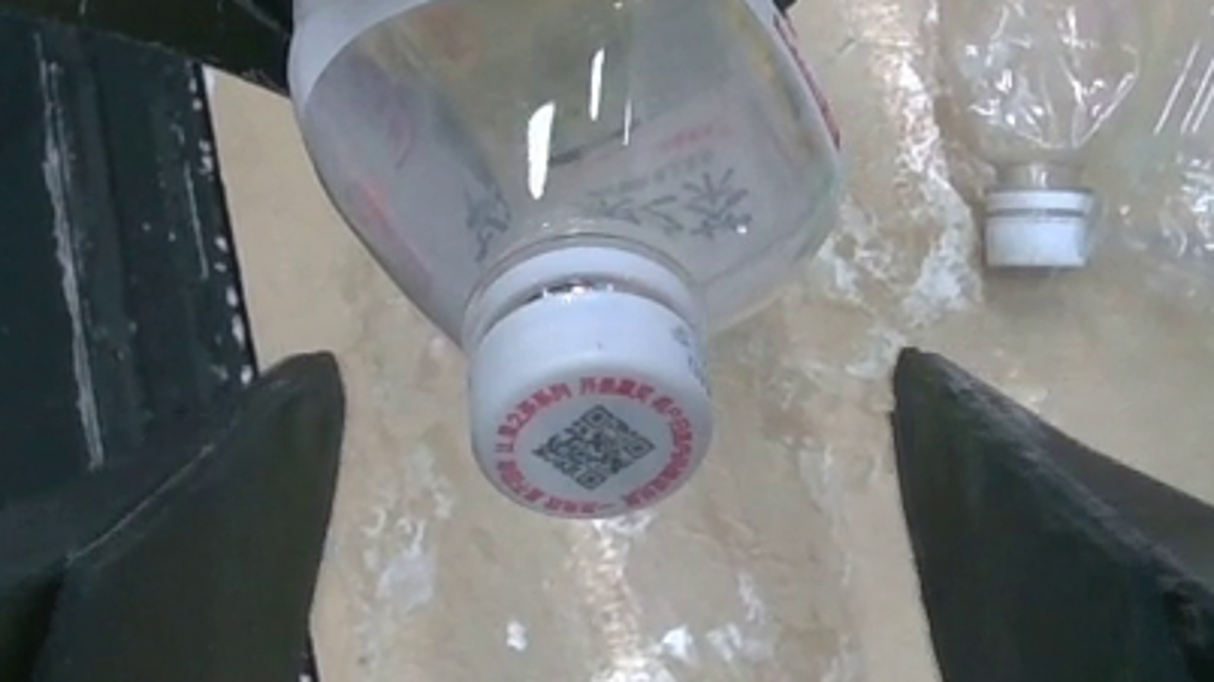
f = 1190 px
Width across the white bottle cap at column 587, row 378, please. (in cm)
2.8 cm
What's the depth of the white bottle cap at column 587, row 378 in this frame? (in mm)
137 mm
